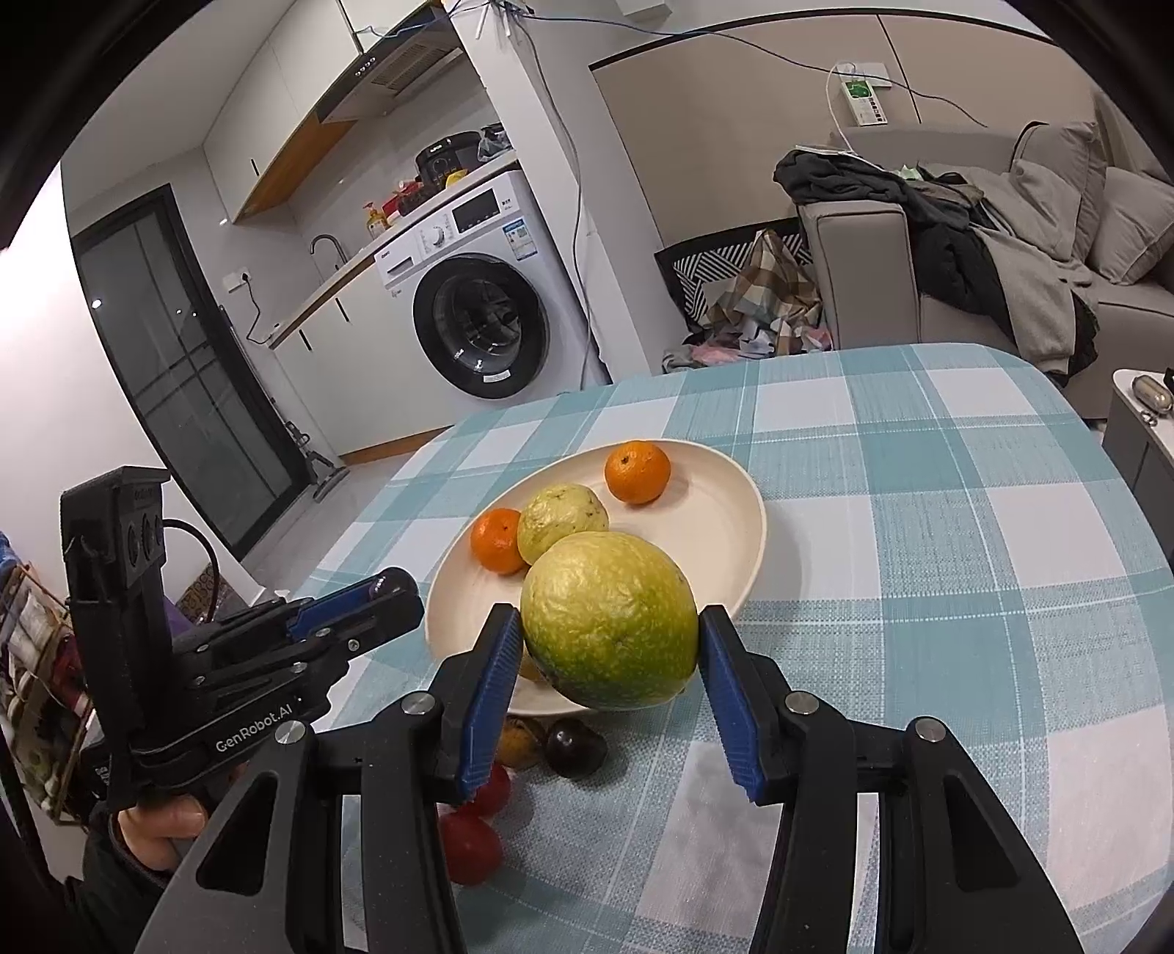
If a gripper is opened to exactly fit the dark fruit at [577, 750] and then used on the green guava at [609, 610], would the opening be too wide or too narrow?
too narrow
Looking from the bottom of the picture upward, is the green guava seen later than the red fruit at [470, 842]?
yes
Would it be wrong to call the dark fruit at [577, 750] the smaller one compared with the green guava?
no
